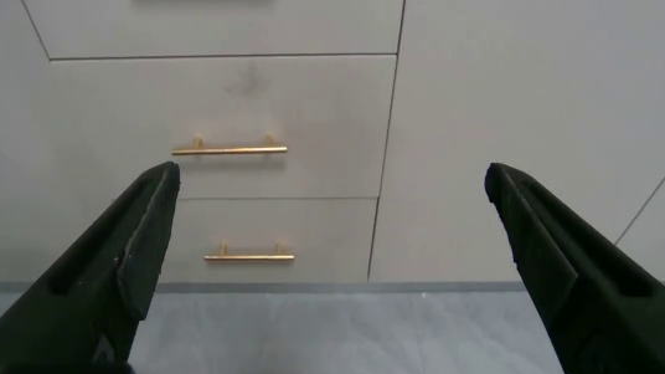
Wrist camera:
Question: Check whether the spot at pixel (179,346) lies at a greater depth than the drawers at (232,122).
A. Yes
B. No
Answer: A

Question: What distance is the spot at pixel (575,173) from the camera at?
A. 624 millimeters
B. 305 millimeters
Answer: A

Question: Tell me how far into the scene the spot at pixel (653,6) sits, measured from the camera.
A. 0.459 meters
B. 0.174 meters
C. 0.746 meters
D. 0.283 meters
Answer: A

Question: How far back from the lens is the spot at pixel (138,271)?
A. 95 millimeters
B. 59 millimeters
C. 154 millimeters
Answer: A

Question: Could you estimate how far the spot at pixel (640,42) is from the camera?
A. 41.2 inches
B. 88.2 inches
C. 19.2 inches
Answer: C

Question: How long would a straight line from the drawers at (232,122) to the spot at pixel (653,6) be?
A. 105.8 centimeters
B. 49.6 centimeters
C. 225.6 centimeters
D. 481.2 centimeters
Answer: B

